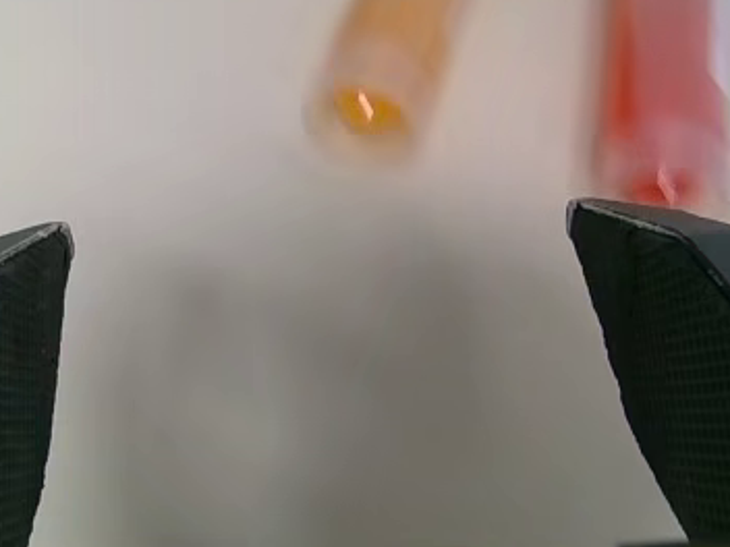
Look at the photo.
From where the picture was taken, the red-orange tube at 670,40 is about 20.9 centimetres away.
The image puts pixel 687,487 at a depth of 8.4 centimetres.
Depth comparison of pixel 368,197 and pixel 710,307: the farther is pixel 368,197.
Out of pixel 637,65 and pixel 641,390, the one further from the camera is pixel 637,65.
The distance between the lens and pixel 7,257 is 8.0 centimetres.
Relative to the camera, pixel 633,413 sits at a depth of 9.6 centimetres.
